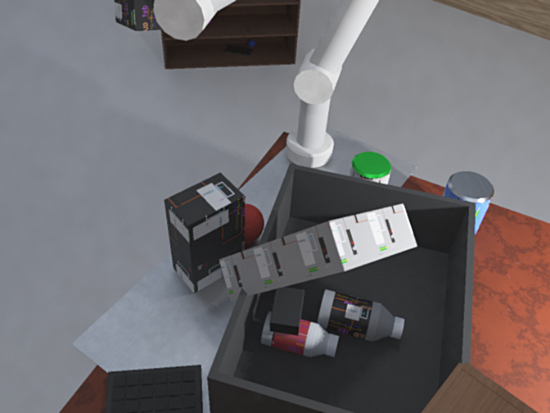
- Say which is more distant from the camera: the box at pixel (319, 251) or the bottle at pixel (303, 342).
- The bottle.
- Say which is more distant from the camera: the spot at pixel (379, 410) or the spot at pixel (12, 390).
- The spot at pixel (12, 390).
- Say which is more distant from the camera: the block at pixel (286, 310) or the spot at pixel (484, 114).
- The spot at pixel (484, 114).
- Say which is more distant from the camera: the spot at pixel (193, 303) or the spot at pixel (439, 165).
- The spot at pixel (439, 165).
- Say which is more distant from the camera: the spot at pixel (118, 11) or the spot at pixel (416, 174).
- The spot at pixel (416, 174).
